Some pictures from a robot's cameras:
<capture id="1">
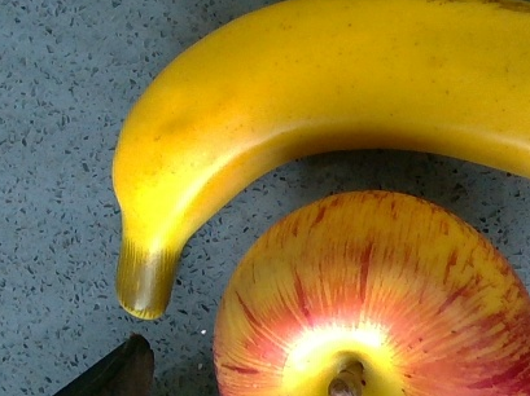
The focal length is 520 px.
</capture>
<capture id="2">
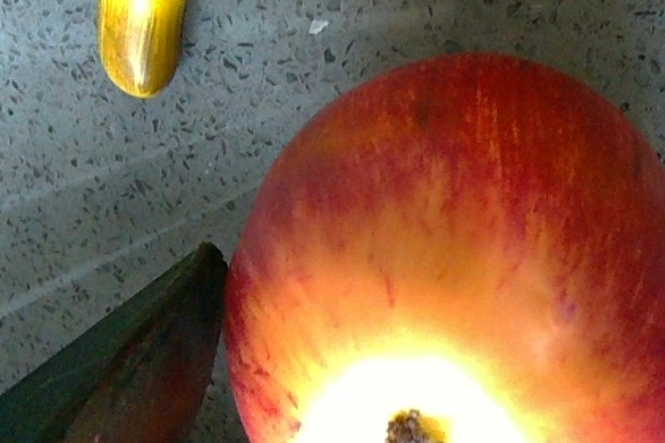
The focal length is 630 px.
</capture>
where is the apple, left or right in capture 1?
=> right
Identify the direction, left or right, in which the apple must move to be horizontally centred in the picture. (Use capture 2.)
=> left
